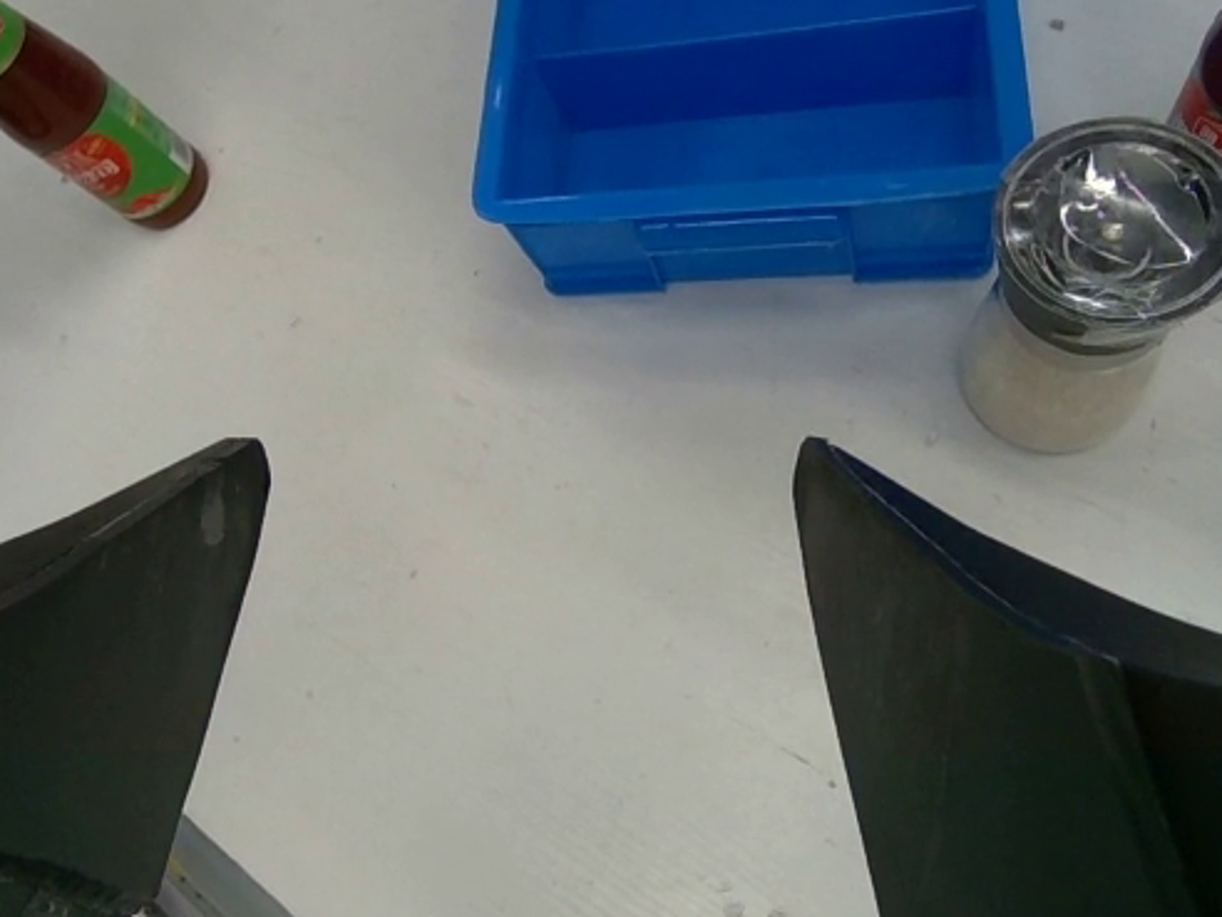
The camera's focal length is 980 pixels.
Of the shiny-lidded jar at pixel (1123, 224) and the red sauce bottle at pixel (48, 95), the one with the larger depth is the red sauce bottle.
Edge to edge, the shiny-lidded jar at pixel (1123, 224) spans 5.4 centimetres.
